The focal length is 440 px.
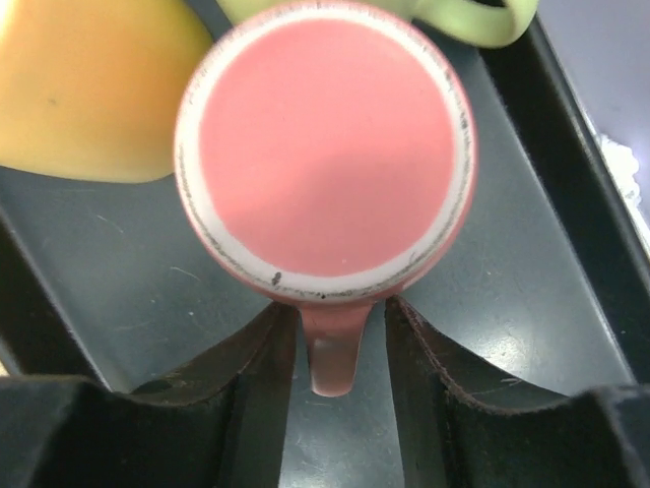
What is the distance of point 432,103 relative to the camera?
0.279 ft

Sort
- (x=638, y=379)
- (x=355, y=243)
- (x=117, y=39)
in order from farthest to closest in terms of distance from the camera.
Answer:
1. (x=638, y=379)
2. (x=117, y=39)
3. (x=355, y=243)

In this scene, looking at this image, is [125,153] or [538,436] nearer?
[538,436]

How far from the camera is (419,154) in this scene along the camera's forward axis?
0.08 metres

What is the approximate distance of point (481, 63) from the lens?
0.18 m

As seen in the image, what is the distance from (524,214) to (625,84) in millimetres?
78

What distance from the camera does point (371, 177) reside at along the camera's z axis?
84 mm

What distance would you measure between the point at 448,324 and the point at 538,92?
100mm

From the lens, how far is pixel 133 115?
0.408 feet

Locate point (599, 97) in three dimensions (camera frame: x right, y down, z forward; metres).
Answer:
(0.132, -0.071, 0.206)

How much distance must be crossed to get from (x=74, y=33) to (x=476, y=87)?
0.472 ft

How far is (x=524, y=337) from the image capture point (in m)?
0.19

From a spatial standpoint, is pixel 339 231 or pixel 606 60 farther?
pixel 606 60

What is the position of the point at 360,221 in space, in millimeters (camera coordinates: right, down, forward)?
(7, -4, 84)

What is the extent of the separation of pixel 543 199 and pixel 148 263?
171 millimetres

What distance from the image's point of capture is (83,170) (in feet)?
0.45

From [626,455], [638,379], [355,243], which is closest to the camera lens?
[626,455]

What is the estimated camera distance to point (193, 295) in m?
0.19

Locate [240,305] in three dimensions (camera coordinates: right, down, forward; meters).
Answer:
(-0.037, 0.027, 0.193)

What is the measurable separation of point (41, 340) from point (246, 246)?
0.15m

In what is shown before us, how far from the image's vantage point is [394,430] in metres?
0.20

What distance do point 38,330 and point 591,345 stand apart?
0.783ft

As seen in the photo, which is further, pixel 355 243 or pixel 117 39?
pixel 117 39
